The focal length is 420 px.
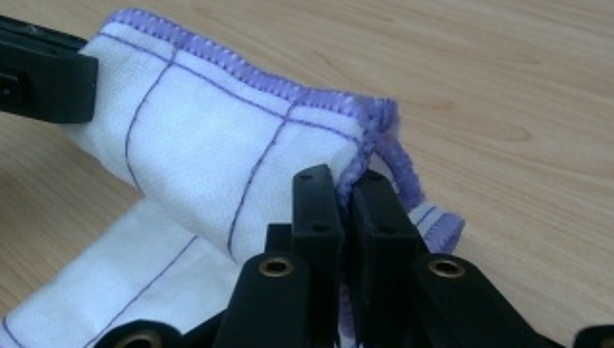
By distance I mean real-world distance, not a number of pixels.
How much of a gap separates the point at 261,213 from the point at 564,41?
25.6cm

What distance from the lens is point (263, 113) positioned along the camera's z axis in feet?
0.35

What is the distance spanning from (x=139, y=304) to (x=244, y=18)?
0.23m

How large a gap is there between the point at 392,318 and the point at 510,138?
0.17 metres

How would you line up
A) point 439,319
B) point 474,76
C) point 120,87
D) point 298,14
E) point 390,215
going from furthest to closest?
point 298,14, point 474,76, point 120,87, point 390,215, point 439,319

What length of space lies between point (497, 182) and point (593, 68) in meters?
0.11

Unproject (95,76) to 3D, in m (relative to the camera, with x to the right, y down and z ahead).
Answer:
(-0.064, -0.030, 0.125)

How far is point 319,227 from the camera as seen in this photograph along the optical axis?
76 millimetres

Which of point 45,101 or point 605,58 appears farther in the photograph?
point 605,58

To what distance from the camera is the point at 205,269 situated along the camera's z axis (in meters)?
0.18

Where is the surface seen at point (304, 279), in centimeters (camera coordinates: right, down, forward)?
(0.0, 1.7, 6.6)

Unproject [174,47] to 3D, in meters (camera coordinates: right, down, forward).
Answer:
(-0.040, -0.038, 0.126)

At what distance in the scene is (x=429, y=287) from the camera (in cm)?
6.5

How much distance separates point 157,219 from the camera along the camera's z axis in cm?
19.1

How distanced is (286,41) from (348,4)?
0.203 feet

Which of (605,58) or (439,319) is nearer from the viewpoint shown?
(439,319)

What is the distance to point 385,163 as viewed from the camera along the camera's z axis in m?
0.11

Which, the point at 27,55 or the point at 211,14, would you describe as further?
the point at 211,14

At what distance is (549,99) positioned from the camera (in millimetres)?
234

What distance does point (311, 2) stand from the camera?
32.2 cm

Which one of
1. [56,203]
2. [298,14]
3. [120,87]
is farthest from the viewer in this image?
[298,14]

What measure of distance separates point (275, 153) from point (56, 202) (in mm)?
167

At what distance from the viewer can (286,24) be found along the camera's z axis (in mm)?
306
